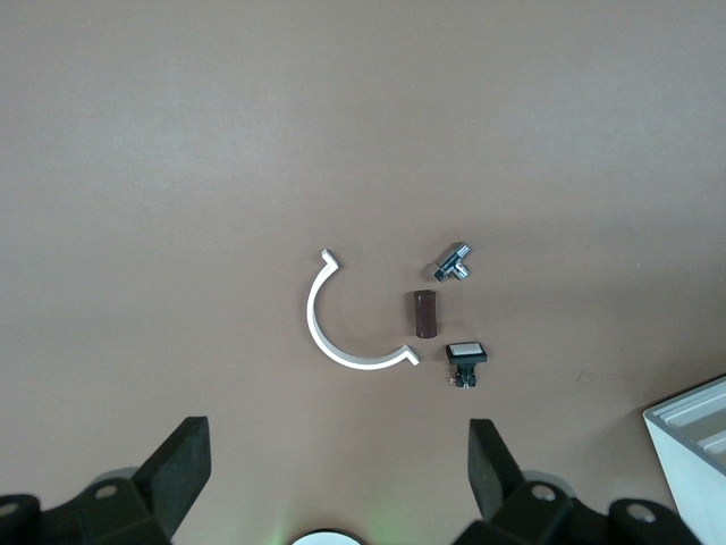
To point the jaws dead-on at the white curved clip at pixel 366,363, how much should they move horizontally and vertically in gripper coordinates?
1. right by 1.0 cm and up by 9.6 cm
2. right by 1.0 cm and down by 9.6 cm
2
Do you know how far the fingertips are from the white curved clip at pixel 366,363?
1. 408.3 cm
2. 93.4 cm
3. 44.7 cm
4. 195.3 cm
3
